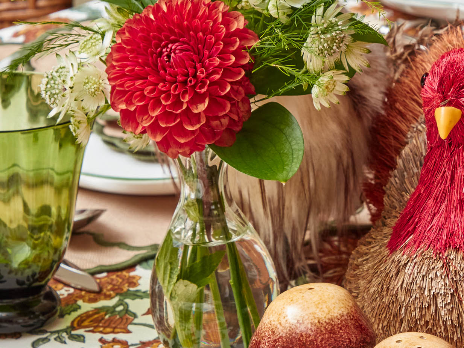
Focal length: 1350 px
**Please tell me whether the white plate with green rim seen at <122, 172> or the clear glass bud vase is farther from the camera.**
white plate with green rim

